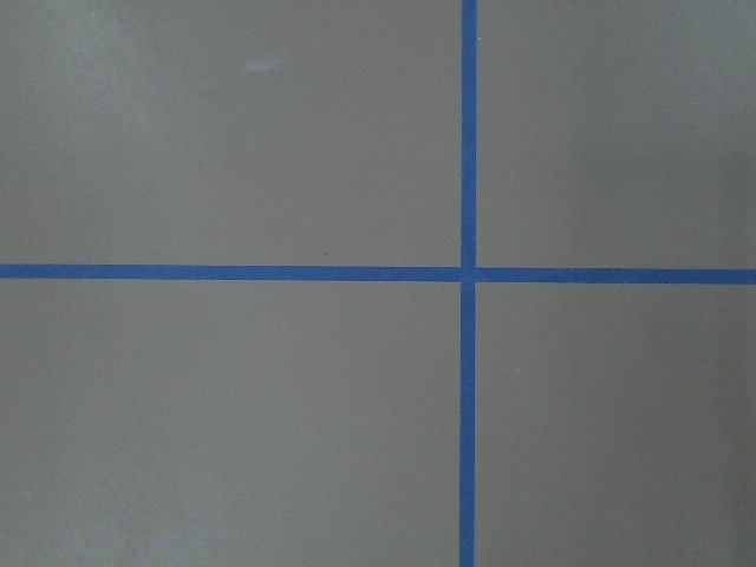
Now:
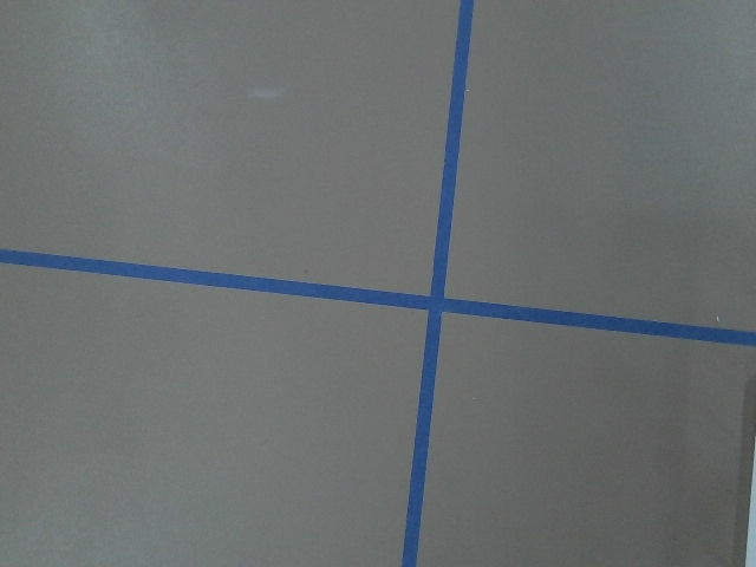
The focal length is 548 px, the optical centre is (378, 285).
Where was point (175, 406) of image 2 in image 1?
[204, 410]
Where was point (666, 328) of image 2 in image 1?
[718, 276]
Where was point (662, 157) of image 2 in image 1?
[699, 90]
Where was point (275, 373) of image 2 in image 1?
[305, 365]
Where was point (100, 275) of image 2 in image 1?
[108, 281]
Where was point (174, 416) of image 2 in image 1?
[204, 420]
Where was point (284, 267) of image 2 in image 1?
[301, 252]
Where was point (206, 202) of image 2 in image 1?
[210, 191]
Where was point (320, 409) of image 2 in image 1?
[356, 398]
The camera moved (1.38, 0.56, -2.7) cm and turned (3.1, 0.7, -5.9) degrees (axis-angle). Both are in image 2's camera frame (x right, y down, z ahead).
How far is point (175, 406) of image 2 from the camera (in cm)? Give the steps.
Match in image 1: (204, 410)
Lens distortion: small
Corrected for the turn = (204, 410) rotated by (-3.1, -0.7, 5.9) degrees = (181, 423)
Disparity in y = 423 − 406 = 17 px
Pixels from centre = 423 − 285 = 138 px
Depth = (focal length × move down − pixels from centre × move ahead) / disparity = (548 × 0.56 − 138 × (-2.7)) / 17 = (306.88 − (-372.6)) / 17 = 679.48 / 17 = 40.0 cm
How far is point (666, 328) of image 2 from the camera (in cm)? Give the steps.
Match in image 1: (718, 276)
Lens distortion: small
Corrected for the turn = (718, 276) rotated by (-3.1, -0.7, 5.9) degrees = (707, 340)
Disparity in x = 707 − 666 = 41 px
Pixels from centre = 707 − 378 = 329 px
Depth = (focal length × move right − pixels from centre × move ahead) / disparity = (548 × 1.38 − 329 × (-2.7)) / 41 = (756.24 − (-888.3)) / 41 = 1644.54 / 41 = 40.1 cm
